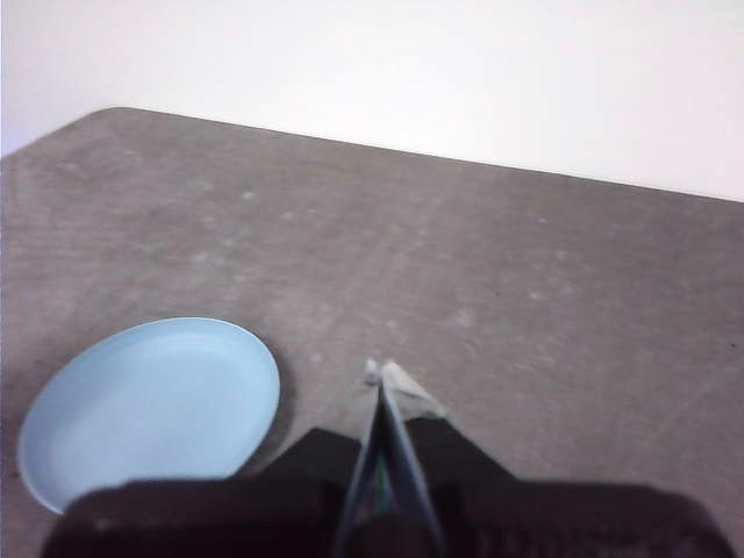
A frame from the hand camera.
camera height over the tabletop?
Around 378 mm.
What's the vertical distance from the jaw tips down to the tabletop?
Around 273 mm.
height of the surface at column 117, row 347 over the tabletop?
Around 16 mm.
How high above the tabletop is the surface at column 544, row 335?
Around 0 mm.
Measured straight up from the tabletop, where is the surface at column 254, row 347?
Around 25 mm.
